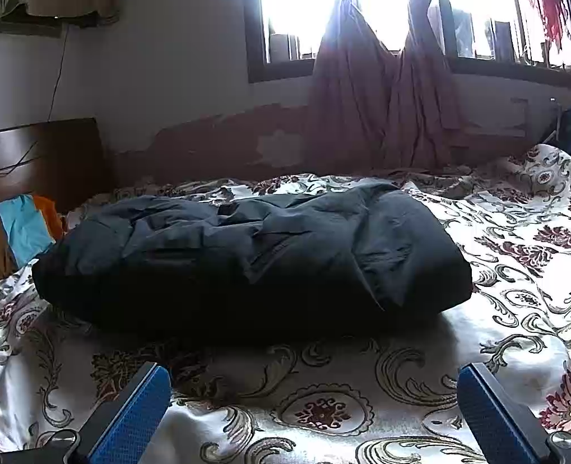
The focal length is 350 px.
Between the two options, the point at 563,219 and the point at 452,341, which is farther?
the point at 563,219

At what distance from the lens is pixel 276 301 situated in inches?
12.77

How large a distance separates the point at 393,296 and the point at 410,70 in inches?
49.46

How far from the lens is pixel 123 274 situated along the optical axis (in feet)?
1.203

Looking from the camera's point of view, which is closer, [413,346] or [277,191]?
[413,346]

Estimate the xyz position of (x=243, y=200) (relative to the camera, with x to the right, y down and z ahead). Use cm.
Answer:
(-5.6, -4.3, 45.9)

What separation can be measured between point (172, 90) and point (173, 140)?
0.251m

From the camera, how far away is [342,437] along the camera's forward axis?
220 mm

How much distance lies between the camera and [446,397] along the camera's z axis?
0.242 metres

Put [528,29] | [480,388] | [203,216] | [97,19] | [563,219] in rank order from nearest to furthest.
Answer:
[480,388] < [203,216] < [563,219] < [528,29] < [97,19]

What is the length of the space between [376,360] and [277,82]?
4.564 feet

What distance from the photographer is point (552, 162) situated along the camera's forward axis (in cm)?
93.7

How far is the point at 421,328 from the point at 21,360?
1.601 feet

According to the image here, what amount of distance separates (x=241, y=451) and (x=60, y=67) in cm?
186.3

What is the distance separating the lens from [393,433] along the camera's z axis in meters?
0.225

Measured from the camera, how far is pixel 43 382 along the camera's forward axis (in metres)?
0.325

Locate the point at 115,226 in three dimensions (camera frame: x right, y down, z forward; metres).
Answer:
(-0.249, -0.013, 0.465)

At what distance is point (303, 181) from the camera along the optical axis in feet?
3.905

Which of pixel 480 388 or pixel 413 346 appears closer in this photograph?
pixel 480 388

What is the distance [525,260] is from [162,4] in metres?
1.848

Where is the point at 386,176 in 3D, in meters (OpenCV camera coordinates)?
(0.372, -0.210, 1.239)

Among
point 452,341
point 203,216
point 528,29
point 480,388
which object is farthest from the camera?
point 528,29

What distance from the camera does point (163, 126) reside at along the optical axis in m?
1.591
